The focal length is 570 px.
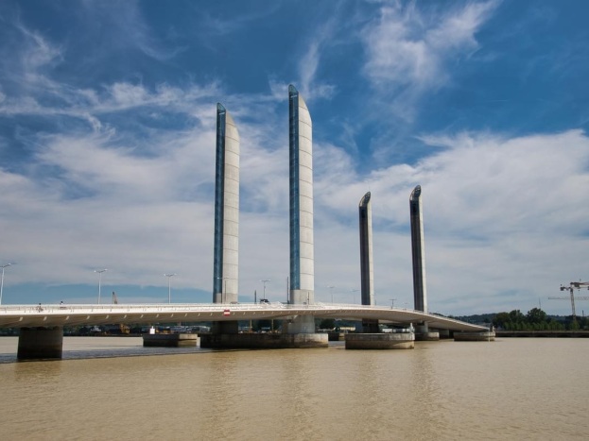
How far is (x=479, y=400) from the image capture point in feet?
88.6

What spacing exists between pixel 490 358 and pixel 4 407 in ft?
154

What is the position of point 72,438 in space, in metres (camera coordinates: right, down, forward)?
(-7.22, 7.10, 18.26)

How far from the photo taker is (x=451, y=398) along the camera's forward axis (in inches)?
1087

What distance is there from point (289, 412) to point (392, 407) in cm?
469

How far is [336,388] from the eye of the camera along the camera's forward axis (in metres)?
31.3

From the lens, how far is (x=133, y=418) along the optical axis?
21673 mm

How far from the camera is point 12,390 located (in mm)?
29924

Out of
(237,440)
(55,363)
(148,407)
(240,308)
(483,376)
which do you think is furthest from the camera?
(240,308)

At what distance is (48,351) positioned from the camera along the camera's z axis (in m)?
52.4

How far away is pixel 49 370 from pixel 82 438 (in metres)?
25.5

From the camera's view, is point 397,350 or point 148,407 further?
point 397,350

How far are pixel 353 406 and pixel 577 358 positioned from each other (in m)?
42.0

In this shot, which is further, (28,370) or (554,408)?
(28,370)

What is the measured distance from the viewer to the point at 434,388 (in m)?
31.7

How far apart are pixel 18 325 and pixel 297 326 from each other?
39.9 m

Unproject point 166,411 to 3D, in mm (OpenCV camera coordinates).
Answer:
(-5300, 7934, 23408)

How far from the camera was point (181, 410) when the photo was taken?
932 inches

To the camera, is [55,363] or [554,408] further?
[55,363]

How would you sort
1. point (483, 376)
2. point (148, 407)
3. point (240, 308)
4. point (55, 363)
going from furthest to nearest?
point (240, 308) → point (55, 363) → point (483, 376) → point (148, 407)

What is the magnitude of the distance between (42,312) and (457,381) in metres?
30.3

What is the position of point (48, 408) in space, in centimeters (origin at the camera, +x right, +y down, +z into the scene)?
(-1054, 807, 2408)

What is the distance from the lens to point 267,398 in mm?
27416
